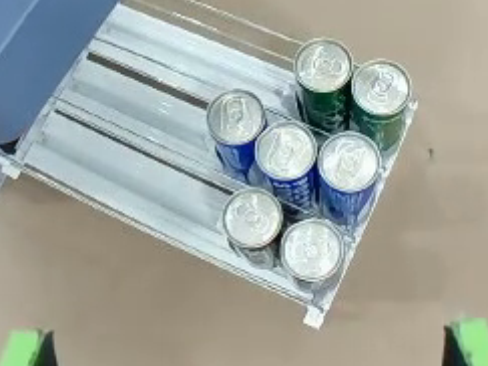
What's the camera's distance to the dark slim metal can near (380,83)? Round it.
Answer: Approximately 61 cm.
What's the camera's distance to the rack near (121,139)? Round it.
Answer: Approximately 76 cm.
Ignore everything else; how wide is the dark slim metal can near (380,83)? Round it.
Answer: Something like 5 cm.
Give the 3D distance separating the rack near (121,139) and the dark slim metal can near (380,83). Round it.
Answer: Just about 30 cm.
